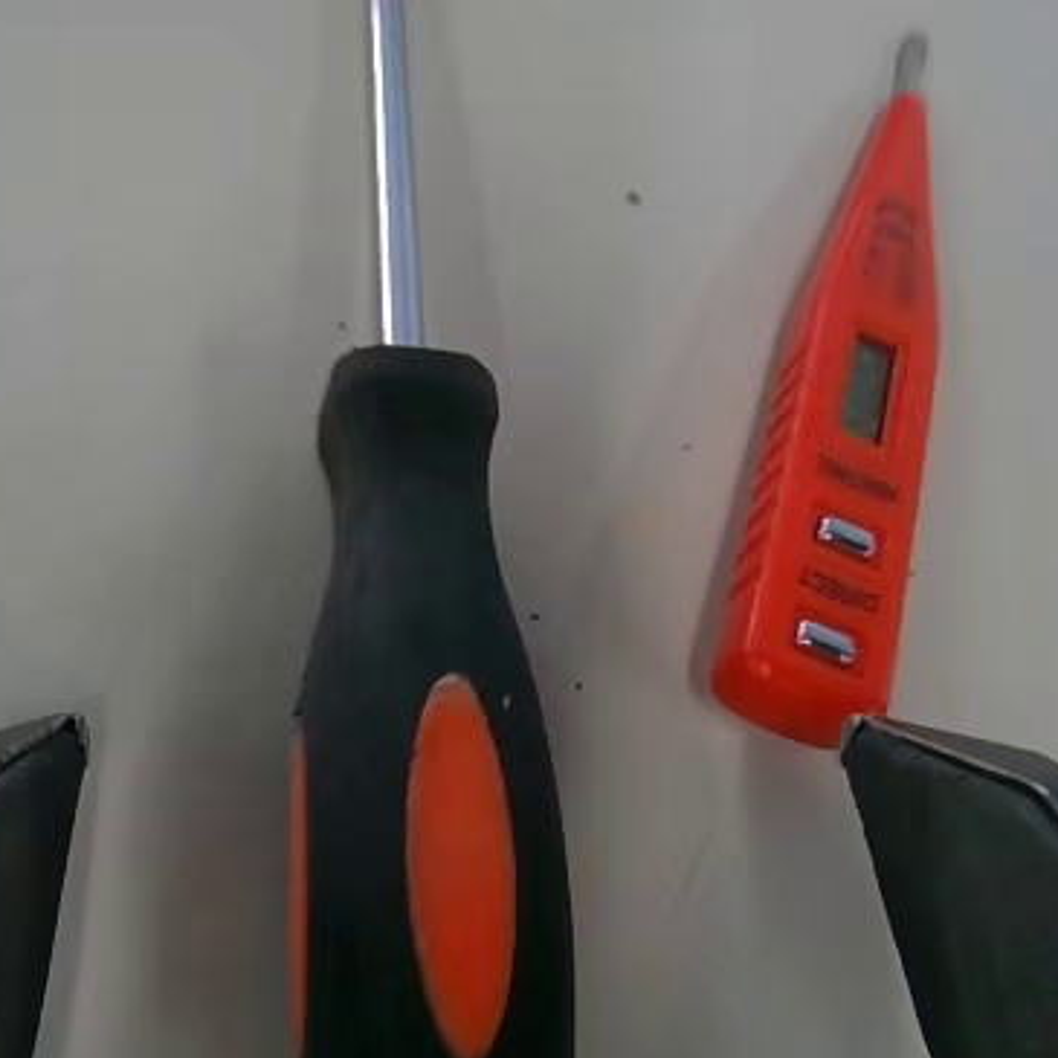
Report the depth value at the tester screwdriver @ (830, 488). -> 4.6 inches
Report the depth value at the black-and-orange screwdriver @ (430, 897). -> 3.4 inches
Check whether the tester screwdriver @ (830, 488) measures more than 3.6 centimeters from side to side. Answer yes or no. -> no
